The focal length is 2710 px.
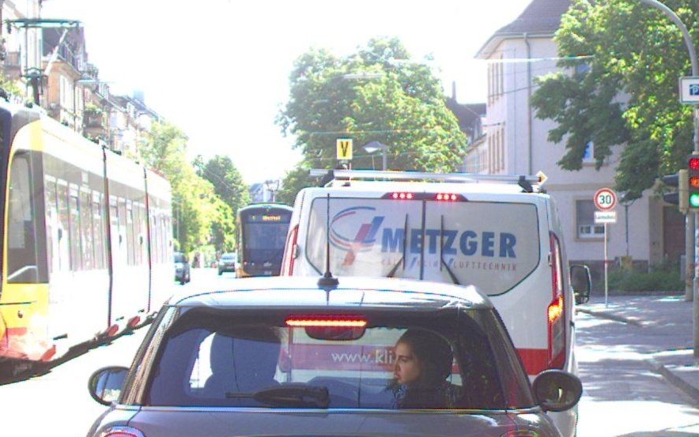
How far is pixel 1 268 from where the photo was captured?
104ft

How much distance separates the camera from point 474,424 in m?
8.44

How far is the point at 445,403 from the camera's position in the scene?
335 inches

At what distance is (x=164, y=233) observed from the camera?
52806 millimetres

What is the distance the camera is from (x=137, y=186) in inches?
1767

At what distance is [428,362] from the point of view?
923cm

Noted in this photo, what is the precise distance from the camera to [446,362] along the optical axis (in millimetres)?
9302

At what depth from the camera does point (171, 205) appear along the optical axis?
183 ft

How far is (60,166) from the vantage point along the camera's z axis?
33.2m
